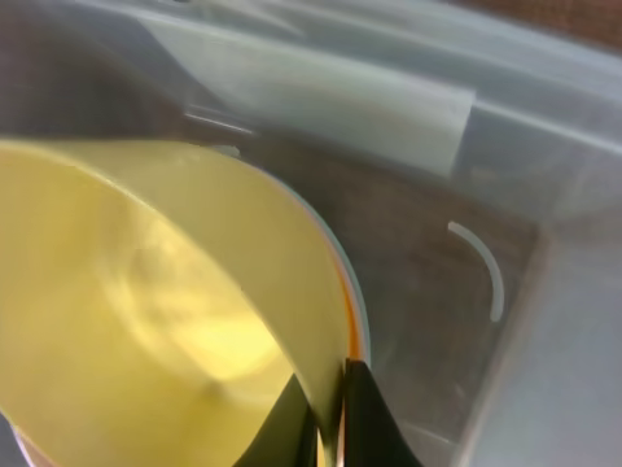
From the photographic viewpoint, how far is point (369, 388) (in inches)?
3.09

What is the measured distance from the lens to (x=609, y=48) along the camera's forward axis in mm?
144

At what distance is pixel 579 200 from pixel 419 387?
0.089 meters

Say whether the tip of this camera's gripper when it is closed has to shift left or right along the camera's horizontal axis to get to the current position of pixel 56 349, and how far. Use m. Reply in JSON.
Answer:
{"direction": "left", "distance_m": 0.087}

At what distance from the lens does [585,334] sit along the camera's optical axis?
0.473 feet

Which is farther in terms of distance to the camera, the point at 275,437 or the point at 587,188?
the point at 587,188

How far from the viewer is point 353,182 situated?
0.167 meters

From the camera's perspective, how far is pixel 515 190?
15.1 centimetres

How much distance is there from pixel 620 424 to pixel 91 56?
0.270 m

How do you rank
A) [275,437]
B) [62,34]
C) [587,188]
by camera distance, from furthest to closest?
[62,34], [587,188], [275,437]

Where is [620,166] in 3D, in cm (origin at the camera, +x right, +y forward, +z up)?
(10.8, 14.2, 2.3)

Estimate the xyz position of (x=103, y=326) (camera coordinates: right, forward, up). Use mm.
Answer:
(-73, 149, -33)

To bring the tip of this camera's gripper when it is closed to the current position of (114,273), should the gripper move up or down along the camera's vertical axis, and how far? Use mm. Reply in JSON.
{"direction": "up", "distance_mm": 21}

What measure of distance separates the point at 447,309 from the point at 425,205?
4.0 centimetres

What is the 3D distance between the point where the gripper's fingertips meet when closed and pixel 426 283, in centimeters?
7.8

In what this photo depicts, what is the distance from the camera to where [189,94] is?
0.190 m

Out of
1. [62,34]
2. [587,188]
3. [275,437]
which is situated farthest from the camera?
[62,34]

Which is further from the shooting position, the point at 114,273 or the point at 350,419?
the point at 114,273

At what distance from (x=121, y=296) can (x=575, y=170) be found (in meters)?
0.167

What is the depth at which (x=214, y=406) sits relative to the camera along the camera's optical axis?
0.489 ft

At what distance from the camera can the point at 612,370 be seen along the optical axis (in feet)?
0.464

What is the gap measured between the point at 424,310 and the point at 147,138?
5.70 inches

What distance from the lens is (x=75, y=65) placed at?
209mm

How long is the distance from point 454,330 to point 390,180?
61 mm

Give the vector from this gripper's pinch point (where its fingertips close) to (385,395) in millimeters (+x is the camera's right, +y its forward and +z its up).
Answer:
(27, 67, -28)

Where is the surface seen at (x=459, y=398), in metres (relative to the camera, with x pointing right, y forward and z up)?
(0.055, 0.155, -0.062)
